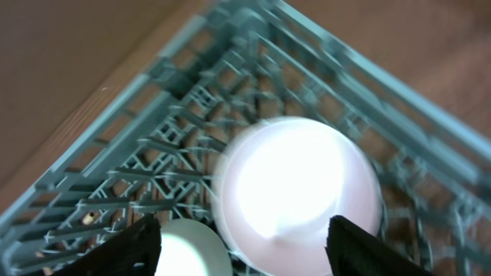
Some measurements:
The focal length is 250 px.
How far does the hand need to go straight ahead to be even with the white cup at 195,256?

9.7 cm

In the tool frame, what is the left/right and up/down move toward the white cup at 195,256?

4.7 cm to the left, 13.3 cm down

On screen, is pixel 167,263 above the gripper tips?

no

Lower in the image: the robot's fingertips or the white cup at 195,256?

the white cup at 195,256

